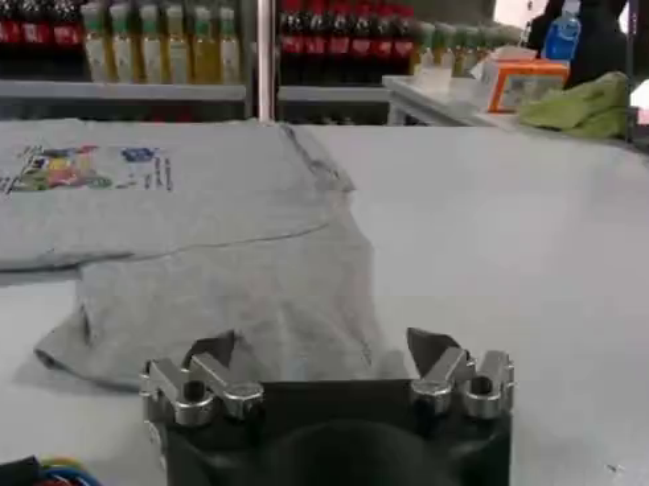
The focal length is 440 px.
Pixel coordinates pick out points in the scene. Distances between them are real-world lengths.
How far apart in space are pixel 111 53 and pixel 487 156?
3.570 feet

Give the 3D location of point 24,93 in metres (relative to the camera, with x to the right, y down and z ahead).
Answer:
(-0.814, -0.406, 1.159)

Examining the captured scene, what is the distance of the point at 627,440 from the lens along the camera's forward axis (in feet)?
0.64

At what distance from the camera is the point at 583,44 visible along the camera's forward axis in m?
1.19

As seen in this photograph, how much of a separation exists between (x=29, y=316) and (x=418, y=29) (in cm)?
141.8

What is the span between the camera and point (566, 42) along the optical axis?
0.95 m

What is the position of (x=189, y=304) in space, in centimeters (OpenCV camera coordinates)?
(-7.9, 3.6, 25.2)

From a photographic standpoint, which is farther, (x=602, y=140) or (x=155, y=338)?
(x=602, y=140)

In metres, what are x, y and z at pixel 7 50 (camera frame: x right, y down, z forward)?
(-0.843, -0.510, 1.136)

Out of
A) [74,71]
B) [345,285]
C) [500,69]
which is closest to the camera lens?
[345,285]

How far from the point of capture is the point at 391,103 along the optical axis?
124.9 cm

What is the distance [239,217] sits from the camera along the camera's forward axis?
1.167 ft

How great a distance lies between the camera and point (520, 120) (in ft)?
2.60

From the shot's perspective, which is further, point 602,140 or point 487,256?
point 602,140

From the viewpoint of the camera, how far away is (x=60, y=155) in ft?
1.50

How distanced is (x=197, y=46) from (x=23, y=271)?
1.14 meters

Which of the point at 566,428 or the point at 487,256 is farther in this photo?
the point at 487,256

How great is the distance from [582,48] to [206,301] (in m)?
1.33

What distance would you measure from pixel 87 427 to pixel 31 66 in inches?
52.64

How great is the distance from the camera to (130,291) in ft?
0.84

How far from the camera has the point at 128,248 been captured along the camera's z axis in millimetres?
298

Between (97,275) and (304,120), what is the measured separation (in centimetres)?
137.7

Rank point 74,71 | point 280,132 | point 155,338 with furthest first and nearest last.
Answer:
point 74,71 > point 280,132 > point 155,338
